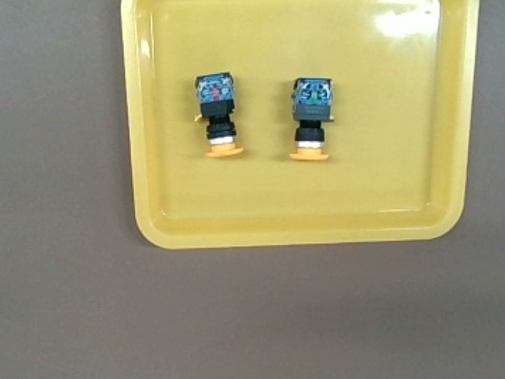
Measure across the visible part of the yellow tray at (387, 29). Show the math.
Actual size ~ 33.3 cm
Opposite edges: (128, 108), (469, 100)
Size in pixels = sqrt((469 - 128)**2 + (108 - 100)**2) = 341 px
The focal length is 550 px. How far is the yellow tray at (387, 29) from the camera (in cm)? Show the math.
Distance from the camera = focal length * actual size / size in pixels = 550 * 33.3 / 341 = 53.7 cm
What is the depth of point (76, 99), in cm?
54.7
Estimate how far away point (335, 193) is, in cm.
58.1
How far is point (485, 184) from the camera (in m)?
0.58
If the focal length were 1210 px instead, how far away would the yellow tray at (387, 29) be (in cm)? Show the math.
Distance from the camera = focal length * actual size / size in pixels = 1210 * 33.3 / 341 = 118.2 cm
